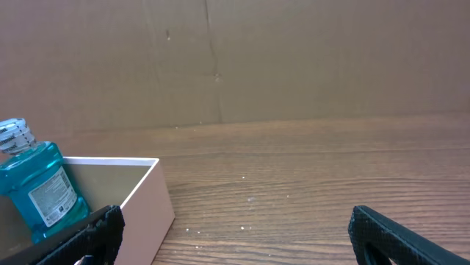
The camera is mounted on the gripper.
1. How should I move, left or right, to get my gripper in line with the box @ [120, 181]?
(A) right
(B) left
B
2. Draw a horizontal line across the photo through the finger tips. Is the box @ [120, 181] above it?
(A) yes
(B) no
A
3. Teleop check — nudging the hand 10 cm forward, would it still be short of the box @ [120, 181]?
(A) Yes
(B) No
A
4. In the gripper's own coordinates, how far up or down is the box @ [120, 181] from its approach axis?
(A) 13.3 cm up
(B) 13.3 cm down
B
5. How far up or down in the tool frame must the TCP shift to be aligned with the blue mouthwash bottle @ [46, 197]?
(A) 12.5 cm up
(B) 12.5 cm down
B
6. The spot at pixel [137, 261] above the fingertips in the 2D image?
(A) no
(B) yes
A
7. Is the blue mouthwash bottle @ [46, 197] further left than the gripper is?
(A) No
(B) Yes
B
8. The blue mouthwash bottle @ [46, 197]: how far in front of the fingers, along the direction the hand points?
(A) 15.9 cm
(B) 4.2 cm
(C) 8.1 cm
A
